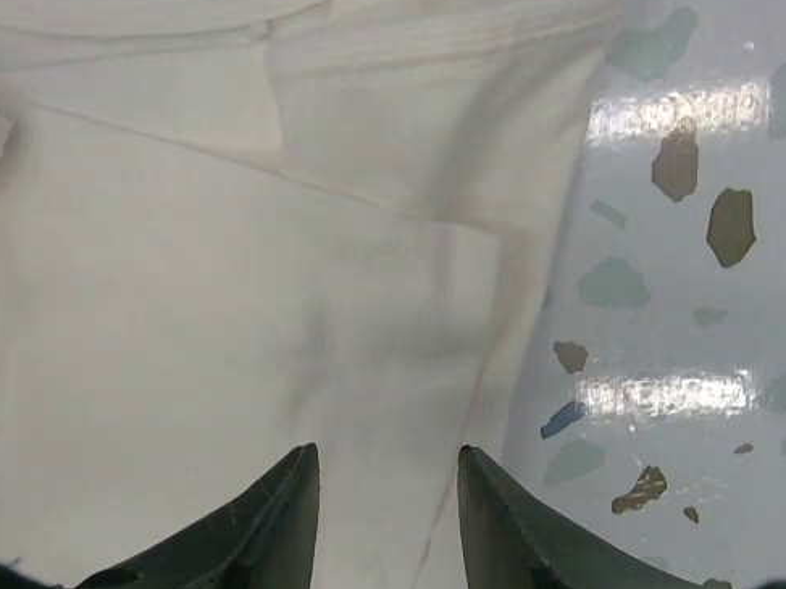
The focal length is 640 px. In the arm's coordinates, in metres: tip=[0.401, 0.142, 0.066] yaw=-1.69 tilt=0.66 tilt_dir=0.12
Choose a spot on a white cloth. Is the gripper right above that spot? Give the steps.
White cloth: at (165, 312)
Where the gripper would land: (417, 407)
Gap right in the picture ≈ -0.083 m
Gap up in the picture ≈ 0.027 m
Picture right, in the arm's axes = (cos(yaw), sin(yaw)) = (cos(-1.69), sin(-1.69)) = (-0.119, -0.993)
Picture up, in the arm's axes = (-sin(yaw), cos(yaw)) = (0.993, -0.119)
Move = gap right × picture right + gap up × picture up = -0.083 × (-0.119, -0.993) + 0.027 × (0.993, -0.119) = (0.037, 0.079) m
Target = tip + move = (0.401, 0.142) + (0.037, 0.079) = (0.438, 0.221) m
Distance to move = √(0.037² + 0.079²) = 0.087 m
Lined up (within 0.02 m)? 0.087 ≥ 0.02, so no
